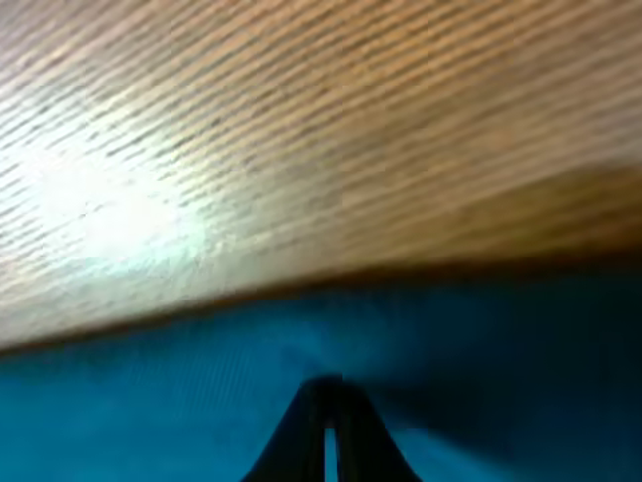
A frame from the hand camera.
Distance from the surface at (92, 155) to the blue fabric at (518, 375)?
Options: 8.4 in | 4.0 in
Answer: 4.0 in
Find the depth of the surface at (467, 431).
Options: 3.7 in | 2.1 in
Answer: 3.7 in
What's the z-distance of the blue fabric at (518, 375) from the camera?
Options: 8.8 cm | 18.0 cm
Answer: 8.8 cm
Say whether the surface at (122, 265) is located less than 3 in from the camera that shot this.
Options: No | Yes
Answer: No
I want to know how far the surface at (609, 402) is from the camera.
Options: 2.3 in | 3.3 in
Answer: 3.3 in
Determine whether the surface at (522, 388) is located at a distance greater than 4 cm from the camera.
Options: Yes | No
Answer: Yes
